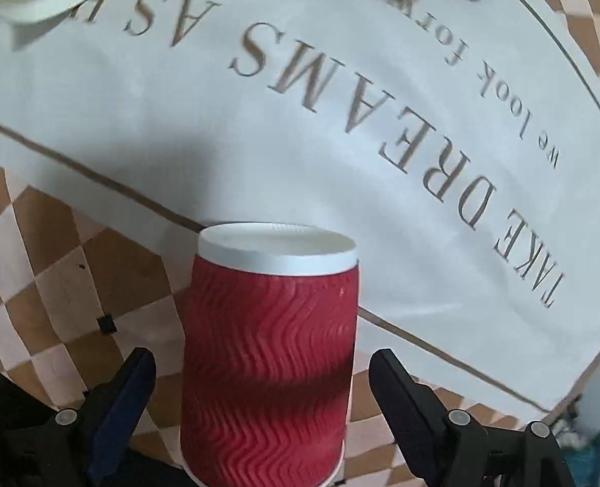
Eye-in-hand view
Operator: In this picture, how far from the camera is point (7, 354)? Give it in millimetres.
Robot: ~137 millimetres
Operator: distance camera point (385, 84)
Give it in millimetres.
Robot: ~103 millimetres
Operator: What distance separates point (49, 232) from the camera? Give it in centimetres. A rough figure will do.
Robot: ~11 centimetres
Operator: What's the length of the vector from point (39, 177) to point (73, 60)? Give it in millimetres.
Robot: ~56 millimetres
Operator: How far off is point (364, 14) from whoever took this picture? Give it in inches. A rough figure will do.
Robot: ~4 inches
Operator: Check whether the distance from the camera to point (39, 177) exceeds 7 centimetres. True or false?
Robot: true
